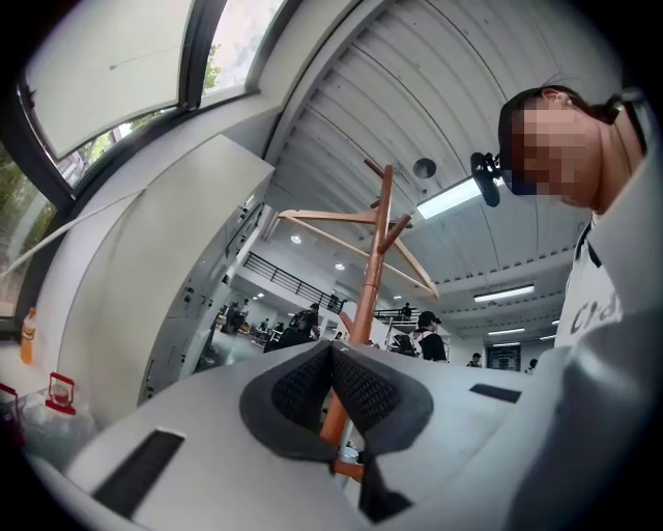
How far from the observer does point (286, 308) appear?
579.2 centimetres

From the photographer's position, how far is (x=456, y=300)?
3.21m

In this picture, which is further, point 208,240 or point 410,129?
point 410,129

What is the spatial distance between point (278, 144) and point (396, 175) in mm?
1341

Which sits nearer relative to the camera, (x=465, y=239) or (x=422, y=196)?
(x=422, y=196)

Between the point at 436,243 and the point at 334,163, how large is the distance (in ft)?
6.20

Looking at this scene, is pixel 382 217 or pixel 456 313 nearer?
pixel 382 217

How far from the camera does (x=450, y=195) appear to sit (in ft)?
3.84

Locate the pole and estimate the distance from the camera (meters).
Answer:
(372, 270), 0.301 meters

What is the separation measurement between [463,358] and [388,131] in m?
6.04

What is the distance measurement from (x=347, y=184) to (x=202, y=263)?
1.80 meters

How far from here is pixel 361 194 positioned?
1.91 m

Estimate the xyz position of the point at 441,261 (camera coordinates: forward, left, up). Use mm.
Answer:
(2452, -1982, 62)

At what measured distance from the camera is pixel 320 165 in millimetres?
1716

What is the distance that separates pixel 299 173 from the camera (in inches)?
74.55

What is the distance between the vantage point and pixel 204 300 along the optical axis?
872 mm

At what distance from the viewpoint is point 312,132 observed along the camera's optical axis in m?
1.38

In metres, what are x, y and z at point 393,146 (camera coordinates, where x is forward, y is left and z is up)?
(1.284, -0.624, 1.187)
